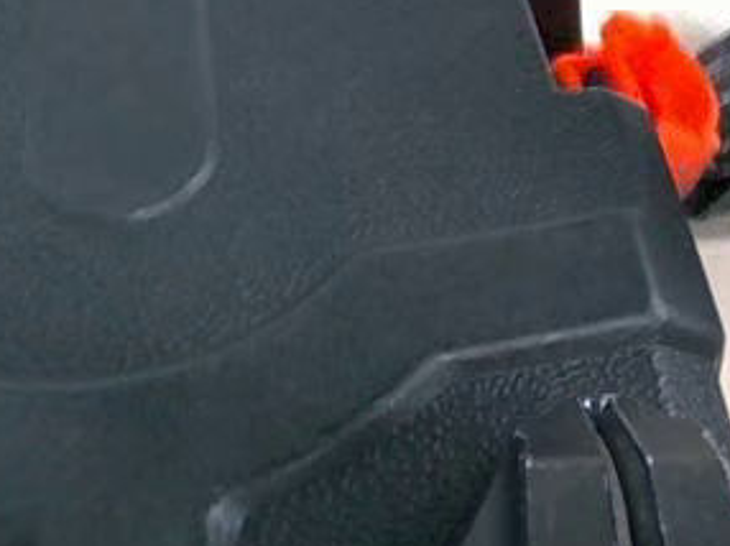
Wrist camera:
(1) From the camera's point of view, is the spot at x=509, y=24 more than 0.2 m away?
Solution: no
(2) What's the distance to the spot at x=389, y=230 from the camera position? Tell me briefly.
Solution: The depth is 0.119 m.
(3) In three-dimensional space, how far apart are the spot at x=608, y=105 and the spot at x=205, y=258? Tell me briefly.
Solution: 0.053 m or so.
(4) I need to know if the spot at x=608, y=105 is closer than 0.2 m to the camera.
Solution: yes
(5) Tell me which of the spot at x=672, y=442 and the spot at x=205, y=258 is more distant from the lens. Tell me briefly.
Solution: The spot at x=205, y=258.
